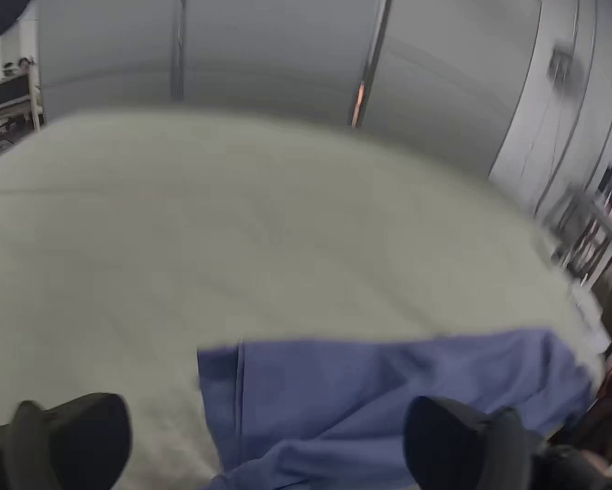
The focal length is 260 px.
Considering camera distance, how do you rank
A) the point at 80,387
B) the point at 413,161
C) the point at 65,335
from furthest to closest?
the point at 413,161
the point at 65,335
the point at 80,387

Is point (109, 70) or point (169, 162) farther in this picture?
point (109, 70)

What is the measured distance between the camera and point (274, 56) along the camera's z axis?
1.161 metres

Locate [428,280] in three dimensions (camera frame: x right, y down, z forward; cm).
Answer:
(17.8, 4.8, 35.4)

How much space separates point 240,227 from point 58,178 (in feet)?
1.186

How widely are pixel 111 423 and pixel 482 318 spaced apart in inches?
17.24

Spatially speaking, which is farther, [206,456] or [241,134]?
[241,134]

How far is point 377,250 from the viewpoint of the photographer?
14.58 inches

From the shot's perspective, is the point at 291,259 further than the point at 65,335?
Yes

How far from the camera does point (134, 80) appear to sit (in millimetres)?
1072

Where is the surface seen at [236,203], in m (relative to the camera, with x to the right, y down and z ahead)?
(-0.098, -0.060, 0.362)

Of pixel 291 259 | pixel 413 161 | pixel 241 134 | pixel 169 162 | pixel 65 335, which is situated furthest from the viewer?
pixel 413 161

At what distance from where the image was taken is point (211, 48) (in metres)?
1.074

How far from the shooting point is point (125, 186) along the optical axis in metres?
0.333

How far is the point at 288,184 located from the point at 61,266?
35.9cm

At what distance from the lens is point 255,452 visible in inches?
5.80

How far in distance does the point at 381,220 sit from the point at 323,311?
23.1 cm

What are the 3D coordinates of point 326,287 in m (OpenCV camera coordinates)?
(0.024, 0.047, 0.291)

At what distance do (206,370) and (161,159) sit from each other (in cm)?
39.2

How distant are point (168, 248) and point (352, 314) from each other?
220 mm

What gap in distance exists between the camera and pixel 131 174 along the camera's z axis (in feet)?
1.185

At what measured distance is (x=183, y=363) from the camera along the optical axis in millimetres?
186

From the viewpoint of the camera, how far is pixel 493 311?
1.158ft
